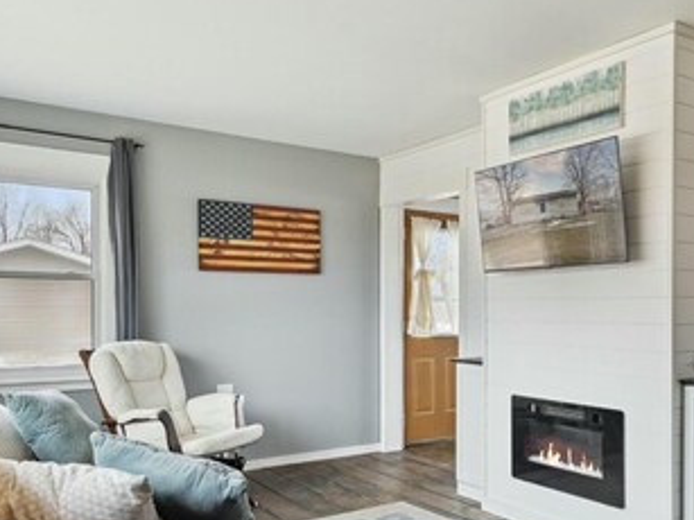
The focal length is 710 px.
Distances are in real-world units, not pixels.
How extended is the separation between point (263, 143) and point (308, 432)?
232 cm

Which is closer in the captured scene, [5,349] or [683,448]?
[683,448]

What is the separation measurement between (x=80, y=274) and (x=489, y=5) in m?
3.32

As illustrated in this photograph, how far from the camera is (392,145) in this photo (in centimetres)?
576

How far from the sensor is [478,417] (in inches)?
174

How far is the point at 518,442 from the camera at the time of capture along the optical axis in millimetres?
3971

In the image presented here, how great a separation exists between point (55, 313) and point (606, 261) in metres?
3.60

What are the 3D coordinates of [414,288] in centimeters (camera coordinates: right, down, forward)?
(63, 26, 633)

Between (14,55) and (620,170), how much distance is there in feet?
10.3

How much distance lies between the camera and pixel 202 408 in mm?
4894

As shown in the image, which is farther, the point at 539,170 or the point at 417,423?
the point at 417,423

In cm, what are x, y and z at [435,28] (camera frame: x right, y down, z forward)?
(43, -108, 337)

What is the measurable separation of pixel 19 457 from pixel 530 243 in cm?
255

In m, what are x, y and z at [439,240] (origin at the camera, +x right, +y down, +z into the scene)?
(0.89, -0.17, 6.59)

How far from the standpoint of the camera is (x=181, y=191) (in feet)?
17.6

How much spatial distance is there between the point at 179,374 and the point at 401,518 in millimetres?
1860

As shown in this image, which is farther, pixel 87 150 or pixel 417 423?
pixel 417 423

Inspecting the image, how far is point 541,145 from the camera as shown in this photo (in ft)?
12.7

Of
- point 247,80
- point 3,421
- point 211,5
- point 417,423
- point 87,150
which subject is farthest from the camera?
point 417,423

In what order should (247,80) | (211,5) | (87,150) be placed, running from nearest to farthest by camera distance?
(211,5), (247,80), (87,150)

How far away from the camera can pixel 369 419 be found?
6.05 m

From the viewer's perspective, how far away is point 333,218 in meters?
5.97

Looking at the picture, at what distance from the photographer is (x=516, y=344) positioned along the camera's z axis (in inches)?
159
